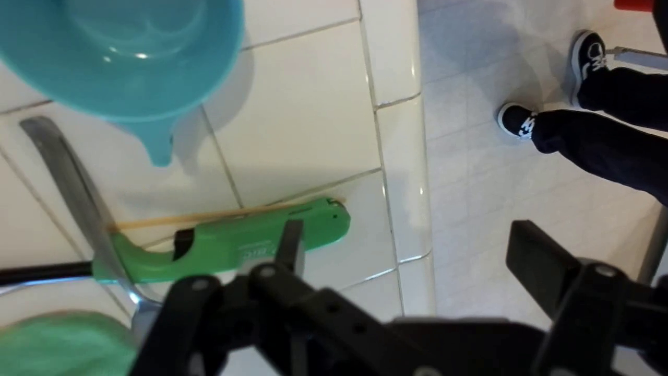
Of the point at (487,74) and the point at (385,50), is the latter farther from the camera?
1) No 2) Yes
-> 1) No
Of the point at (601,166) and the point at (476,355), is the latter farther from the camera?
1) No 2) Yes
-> 1) No
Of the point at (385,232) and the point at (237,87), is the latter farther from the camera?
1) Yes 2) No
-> 2) No
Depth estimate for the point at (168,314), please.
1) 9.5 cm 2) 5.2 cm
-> 1) 9.5 cm
